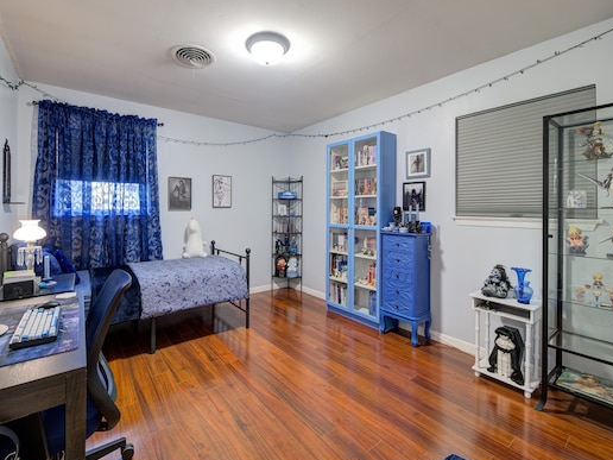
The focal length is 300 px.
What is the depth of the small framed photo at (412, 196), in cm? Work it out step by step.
Endpoints: (413, 181), (413, 210)
True span ≈ 30.4 cm
Span in the image = 210 - 181 = 29 px
Depth = focal length * true span / span in the image = 300 * 30.4 / 29 = 314.5 cm
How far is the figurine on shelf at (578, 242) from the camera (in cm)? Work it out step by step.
Endpoints: (576, 226), (576, 254)
True span ≈ 18.7 cm
Span in the image = 254 - 226 = 28 px
Depth = focal length * true span / span in the image = 300 * 18.7 / 28 = 200.4 cm
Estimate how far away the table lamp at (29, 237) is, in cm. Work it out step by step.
Endpoints: (38, 219), (26, 269)
True span ≈ 37.6 cm
Span in the image = sqrt((38 - 26)^2 + (269 - 219)^2) = 51 px
Depth = focal length * true span / span in the image = 300 * 37.6 / 51 = 221.2 cm
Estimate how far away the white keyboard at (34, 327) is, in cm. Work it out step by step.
Endpoints: (9, 347), (59, 306)
True span ≈ 27.8 cm
Span in the image = sqrt((59 - 9)^2 + (347 - 306)^2) = 65 px
Depth = focal length * true span / span in the image = 300 * 27.8 / 65 = 128.3 cm
